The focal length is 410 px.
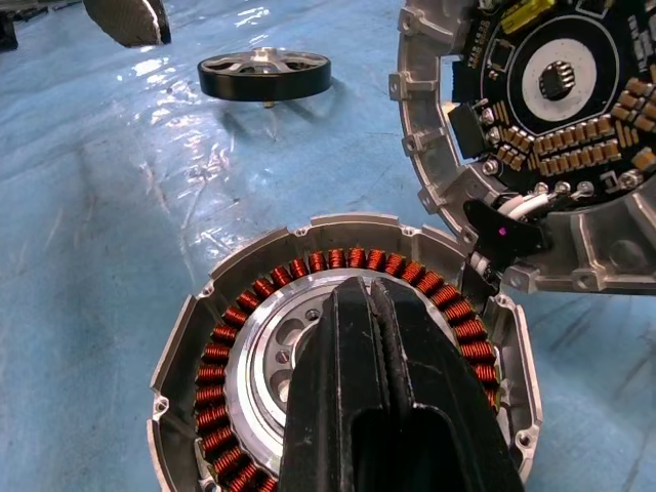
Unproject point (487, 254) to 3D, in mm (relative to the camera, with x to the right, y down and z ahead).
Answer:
(42, 2, 103)

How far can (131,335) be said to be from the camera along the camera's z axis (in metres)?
0.156

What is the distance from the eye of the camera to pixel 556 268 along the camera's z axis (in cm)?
9.0

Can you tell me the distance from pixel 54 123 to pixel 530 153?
34.7 centimetres

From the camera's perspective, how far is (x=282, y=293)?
0.117 m

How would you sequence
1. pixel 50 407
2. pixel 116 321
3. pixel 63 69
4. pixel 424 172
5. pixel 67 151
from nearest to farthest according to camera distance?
pixel 424 172, pixel 50 407, pixel 116 321, pixel 67 151, pixel 63 69

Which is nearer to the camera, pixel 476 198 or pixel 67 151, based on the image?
pixel 476 198

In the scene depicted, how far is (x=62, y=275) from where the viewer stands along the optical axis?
188mm

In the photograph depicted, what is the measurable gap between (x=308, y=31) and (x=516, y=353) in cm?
33.9

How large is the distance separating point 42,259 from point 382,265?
176 mm

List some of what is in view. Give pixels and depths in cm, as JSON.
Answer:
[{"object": "lid", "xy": [543, 132], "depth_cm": 8.8}, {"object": "spoked rotor", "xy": [264, 74], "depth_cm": 23.1}, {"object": "motor housing", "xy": [231, 337], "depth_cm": 11.6}]

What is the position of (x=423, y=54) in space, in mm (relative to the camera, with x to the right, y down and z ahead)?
(27, -51, 107)

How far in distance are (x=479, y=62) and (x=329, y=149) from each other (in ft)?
0.413

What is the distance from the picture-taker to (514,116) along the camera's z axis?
9.3cm

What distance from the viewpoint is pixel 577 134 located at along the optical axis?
8.1cm

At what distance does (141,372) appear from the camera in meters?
0.143

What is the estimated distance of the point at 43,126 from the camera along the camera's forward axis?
0.313m

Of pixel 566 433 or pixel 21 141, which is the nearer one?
pixel 566 433
